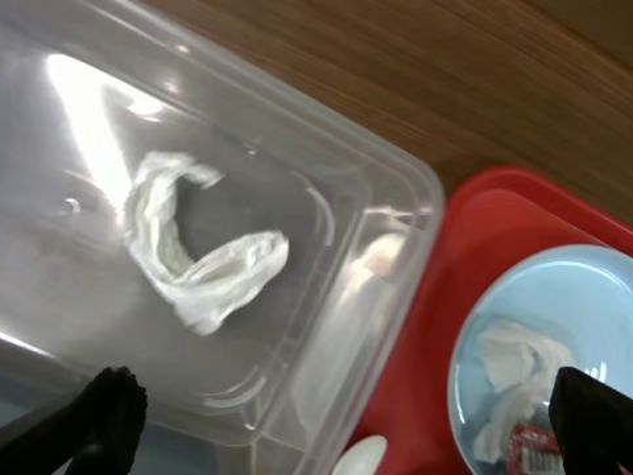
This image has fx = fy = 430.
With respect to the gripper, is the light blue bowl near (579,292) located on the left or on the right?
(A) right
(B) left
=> A
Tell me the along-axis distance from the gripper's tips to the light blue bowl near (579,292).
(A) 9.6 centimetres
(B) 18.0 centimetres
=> B
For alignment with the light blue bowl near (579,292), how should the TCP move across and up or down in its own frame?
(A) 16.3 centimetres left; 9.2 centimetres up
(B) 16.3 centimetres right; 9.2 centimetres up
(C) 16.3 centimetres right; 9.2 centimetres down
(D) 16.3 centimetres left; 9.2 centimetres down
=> C
